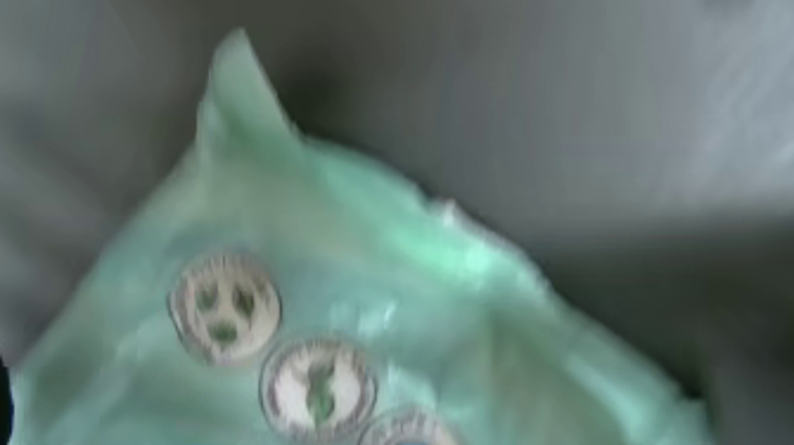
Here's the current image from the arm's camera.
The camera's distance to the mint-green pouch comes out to one hundred two millimetres.
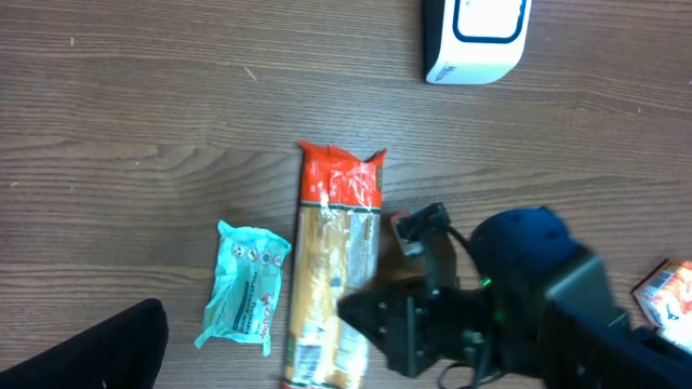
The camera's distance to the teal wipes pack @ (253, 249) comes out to three hundred fifty-one millimetres.
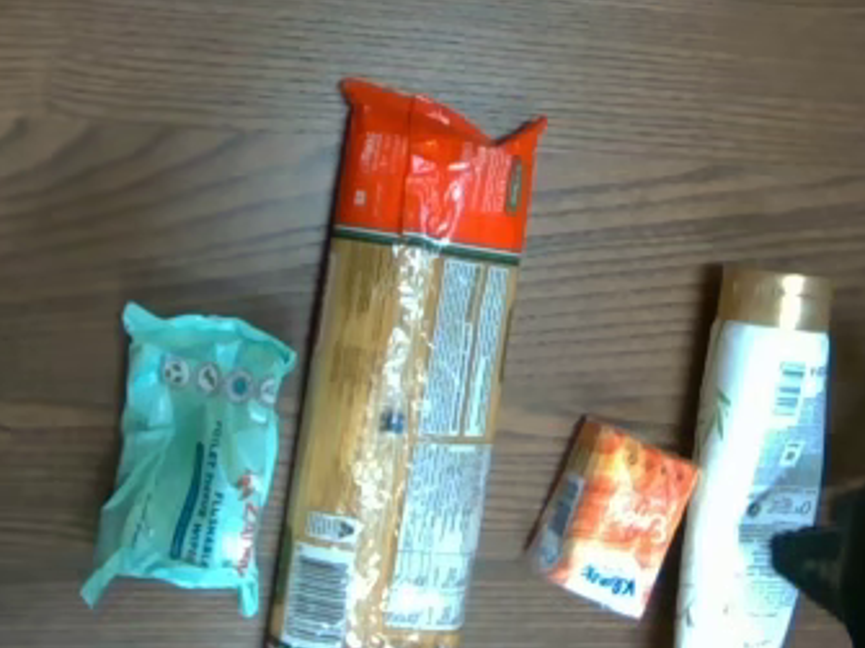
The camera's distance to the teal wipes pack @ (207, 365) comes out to three hundred fifty-three millimetres.
